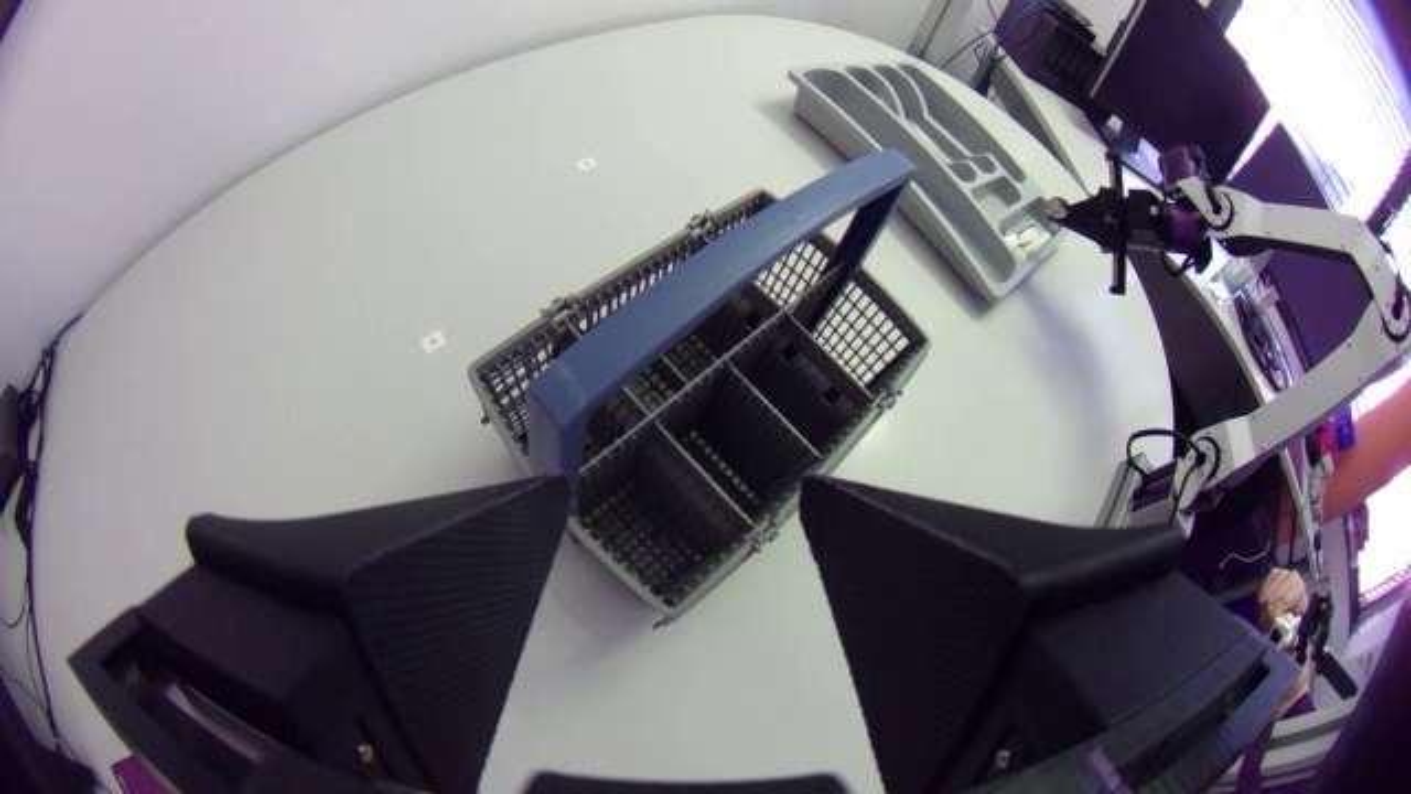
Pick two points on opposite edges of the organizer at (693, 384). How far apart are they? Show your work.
Physical span ~ 15.1 cm
Opposite edges: (660, 244), (831, 466)
Span in pixels = sqrt((831 - 660)**2 + (466 - 244)**2) = 280 px
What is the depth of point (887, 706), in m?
0.067
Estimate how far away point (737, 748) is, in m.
0.253
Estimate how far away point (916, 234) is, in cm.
49.8
